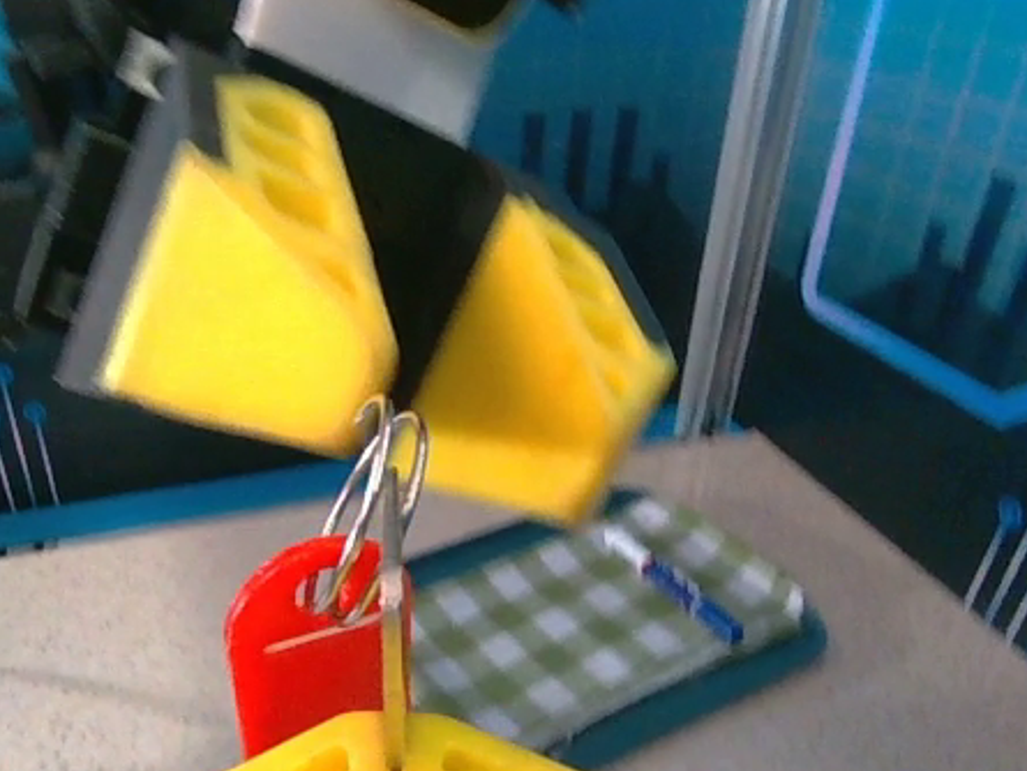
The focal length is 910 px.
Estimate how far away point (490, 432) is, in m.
0.147
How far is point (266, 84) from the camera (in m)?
0.145
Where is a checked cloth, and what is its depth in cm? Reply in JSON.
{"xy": [550, 638], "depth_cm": 63.0}
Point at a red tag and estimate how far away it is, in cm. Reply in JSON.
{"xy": [303, 670], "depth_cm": 10.3}
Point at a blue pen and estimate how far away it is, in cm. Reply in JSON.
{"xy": [621, 543], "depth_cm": 69.7}
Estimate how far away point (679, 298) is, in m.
0.880
